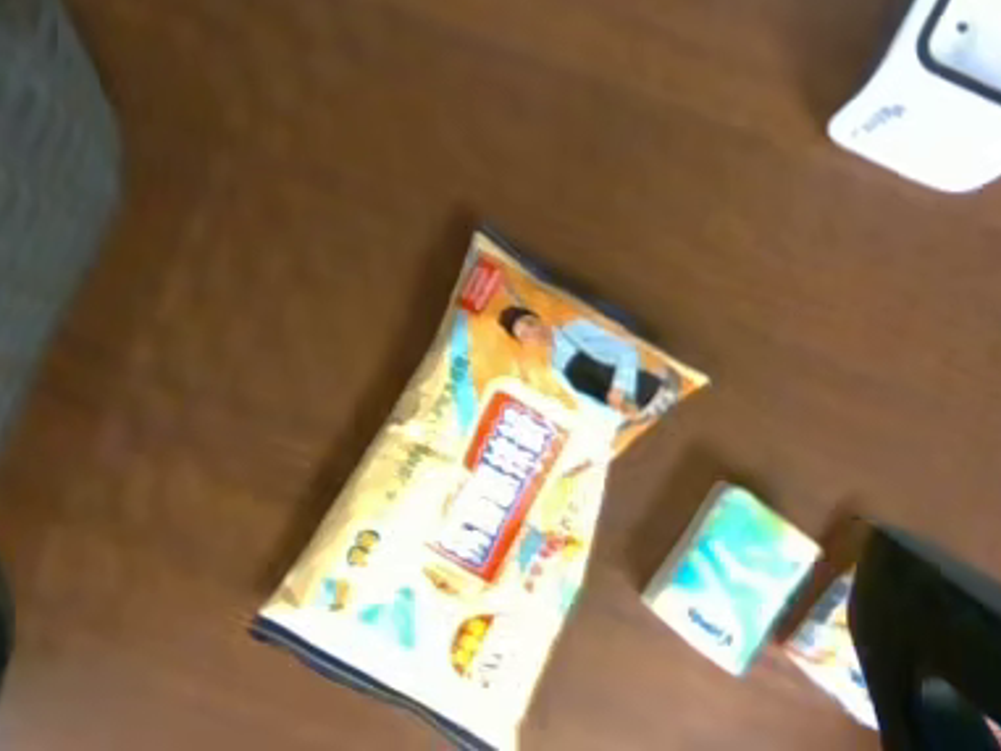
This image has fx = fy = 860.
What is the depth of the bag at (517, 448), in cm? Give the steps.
True size: about 20.9 cm
Endpoints: (377, 695), (595, 311)
Apparent size = sqrt((595 - 377)^2 + (695 - 311)^2) = 442 px
Depth = focal length * true size / apparent size = 860 * 20.9 / 442 = 40.7 cm
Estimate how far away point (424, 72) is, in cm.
47.7
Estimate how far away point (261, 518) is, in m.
0.428
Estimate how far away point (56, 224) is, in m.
0.371
